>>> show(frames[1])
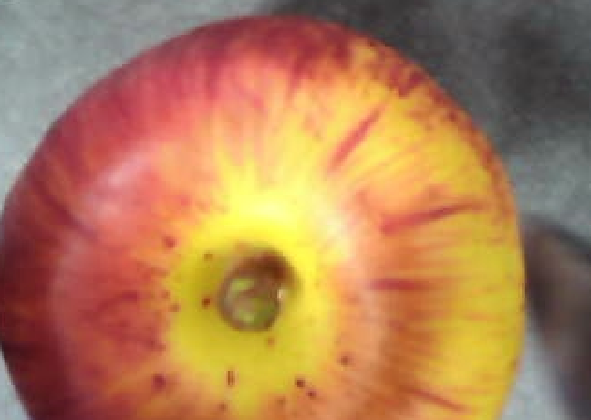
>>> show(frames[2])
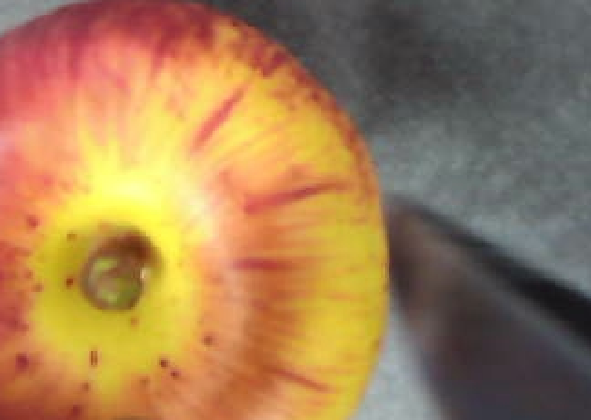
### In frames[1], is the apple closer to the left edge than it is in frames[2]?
No.

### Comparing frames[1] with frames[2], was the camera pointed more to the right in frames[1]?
No.

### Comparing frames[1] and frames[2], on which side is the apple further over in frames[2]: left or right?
Left.

